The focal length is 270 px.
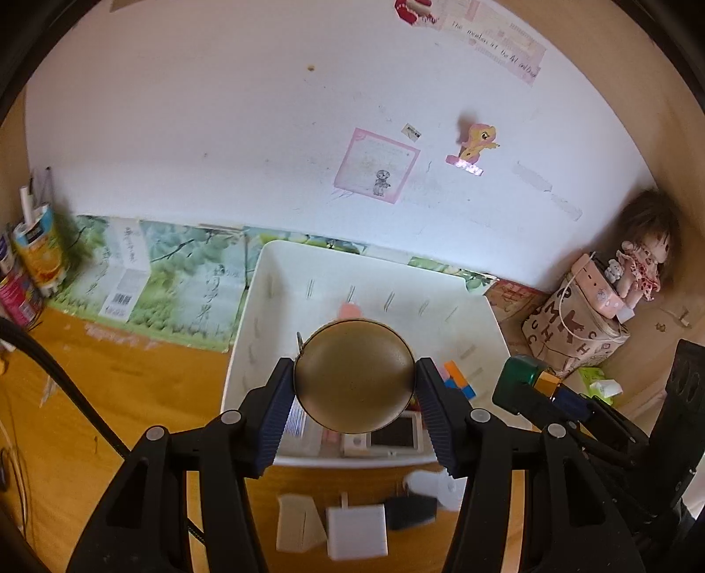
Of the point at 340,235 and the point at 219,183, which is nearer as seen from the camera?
the point at 219,183

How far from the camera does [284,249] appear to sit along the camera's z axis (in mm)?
322

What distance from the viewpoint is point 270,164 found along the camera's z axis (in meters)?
0.248

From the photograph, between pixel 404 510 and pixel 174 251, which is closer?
pixel 404 510

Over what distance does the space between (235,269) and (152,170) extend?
6.97 inches

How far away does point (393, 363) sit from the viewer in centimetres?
11.0

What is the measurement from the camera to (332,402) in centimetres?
11.0

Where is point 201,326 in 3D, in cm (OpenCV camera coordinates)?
(-19.1, 4.1, 30.3)

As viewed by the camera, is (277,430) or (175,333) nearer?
(277,430)

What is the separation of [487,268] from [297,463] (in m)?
0.361

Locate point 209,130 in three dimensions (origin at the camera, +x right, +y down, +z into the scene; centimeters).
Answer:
(-14.5, -16.6, 20.8)

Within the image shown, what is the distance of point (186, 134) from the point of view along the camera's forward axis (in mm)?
205

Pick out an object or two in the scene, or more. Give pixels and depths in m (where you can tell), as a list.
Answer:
- cream block (300, 522): 0.172 m
- white plug (357, 531)
- dark screen (395, 437): 0.253 m
- doll (643, 256)
- white bin (247, 340)
- round brass-coloured compact (354, 375): 0.109 m

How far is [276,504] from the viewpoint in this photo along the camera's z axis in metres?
0.196

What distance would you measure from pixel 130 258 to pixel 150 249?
0.166ft

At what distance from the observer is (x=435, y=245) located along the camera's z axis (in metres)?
0.341

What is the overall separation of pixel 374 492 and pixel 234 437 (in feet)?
0.785

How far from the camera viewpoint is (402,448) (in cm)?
24.7
